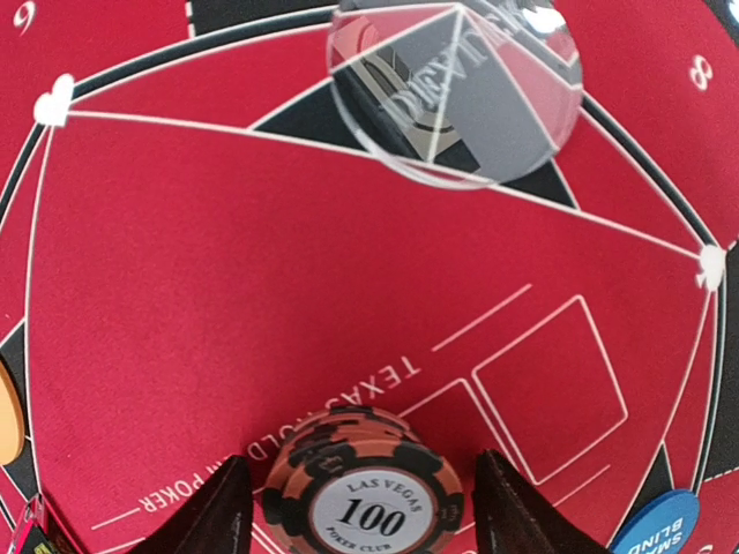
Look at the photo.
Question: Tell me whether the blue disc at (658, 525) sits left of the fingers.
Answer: No

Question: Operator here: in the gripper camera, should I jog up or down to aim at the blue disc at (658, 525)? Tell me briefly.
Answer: Move down in the image.

